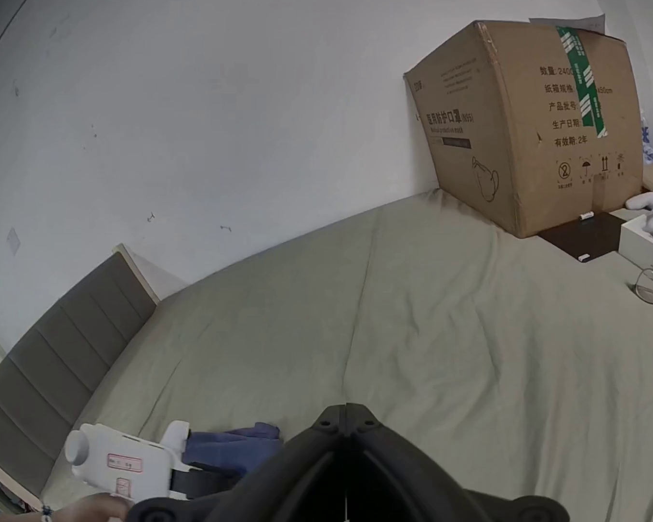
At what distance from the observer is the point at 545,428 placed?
7.64 inches

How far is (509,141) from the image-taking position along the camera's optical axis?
0.45 meters

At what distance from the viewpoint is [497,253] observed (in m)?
0.51

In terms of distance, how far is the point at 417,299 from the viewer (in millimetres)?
489

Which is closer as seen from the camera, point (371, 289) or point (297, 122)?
point (371, 289)

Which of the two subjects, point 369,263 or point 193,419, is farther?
point 369,263

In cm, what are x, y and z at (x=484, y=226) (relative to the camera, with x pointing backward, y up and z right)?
(-63.4, 10.0, 40.7)

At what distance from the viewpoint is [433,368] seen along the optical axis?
34.2 cm

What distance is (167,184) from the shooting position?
1.08 metres

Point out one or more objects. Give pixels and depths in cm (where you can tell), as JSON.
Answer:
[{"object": "headboard", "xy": [67, 349]}, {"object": "sheet", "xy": [455, 349], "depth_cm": 35.2}]

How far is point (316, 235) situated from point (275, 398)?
0.74 metres

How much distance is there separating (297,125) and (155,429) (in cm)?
107.1

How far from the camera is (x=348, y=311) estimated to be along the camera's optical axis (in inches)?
21.39

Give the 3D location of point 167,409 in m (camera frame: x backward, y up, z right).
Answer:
(-0.479, -0.313, -0.360)

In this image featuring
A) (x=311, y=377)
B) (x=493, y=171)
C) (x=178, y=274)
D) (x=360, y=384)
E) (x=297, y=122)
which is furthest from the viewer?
(x=178, y=274)

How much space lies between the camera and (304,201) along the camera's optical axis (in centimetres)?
112.1

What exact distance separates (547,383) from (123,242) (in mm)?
1649

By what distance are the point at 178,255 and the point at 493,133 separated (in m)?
1.33
